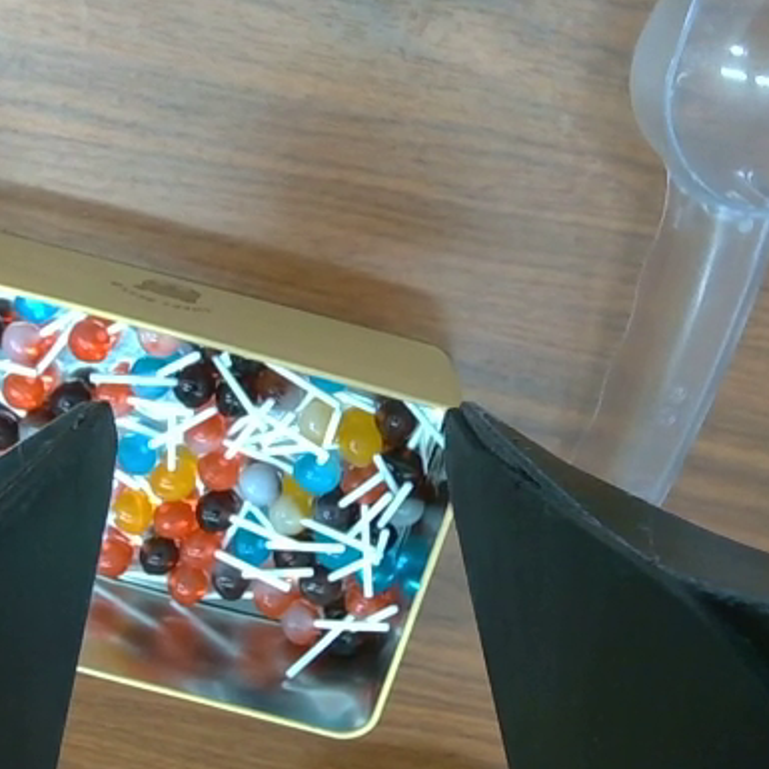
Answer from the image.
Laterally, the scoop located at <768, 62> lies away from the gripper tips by 140 millimetres to the right.
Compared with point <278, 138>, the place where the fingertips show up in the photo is lower.
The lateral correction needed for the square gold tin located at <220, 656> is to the left.
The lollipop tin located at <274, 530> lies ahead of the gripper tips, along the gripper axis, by 32 millimetres.
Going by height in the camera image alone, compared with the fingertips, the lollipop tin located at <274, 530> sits lower.
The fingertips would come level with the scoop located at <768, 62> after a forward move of 118 millimetres.
